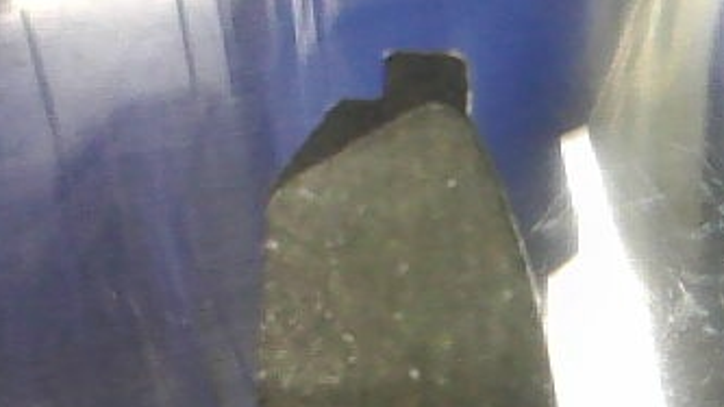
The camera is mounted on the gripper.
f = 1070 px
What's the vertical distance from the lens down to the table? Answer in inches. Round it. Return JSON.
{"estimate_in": 12}
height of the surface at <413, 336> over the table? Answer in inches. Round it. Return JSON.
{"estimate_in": 9}
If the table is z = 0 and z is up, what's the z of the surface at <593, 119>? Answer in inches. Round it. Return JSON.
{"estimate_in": 0}
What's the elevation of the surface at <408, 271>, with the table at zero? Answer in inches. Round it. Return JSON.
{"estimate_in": 9}
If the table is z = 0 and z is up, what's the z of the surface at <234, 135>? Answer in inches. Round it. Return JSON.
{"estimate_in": 0}
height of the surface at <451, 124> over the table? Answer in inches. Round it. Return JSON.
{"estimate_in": 9}
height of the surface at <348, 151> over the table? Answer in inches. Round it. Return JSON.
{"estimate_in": 9}
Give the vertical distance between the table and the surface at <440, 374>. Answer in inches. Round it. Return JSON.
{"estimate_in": 9}
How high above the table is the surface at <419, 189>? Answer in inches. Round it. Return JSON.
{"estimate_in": 9}
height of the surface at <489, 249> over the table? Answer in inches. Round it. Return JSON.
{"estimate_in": 9}
